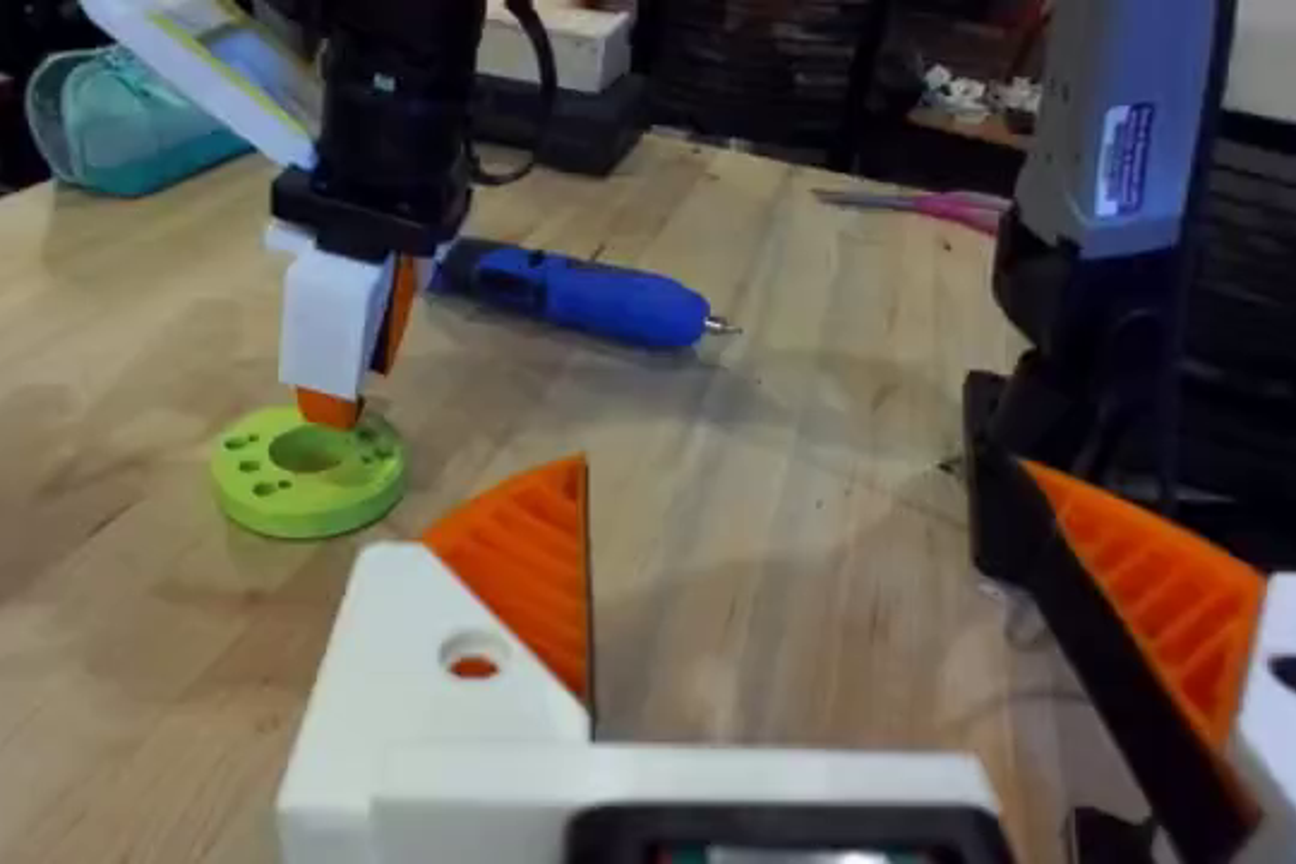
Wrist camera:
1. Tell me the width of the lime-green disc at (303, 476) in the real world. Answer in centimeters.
approx. 8.6 centimeters
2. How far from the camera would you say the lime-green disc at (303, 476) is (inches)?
approx. 15.8 inches
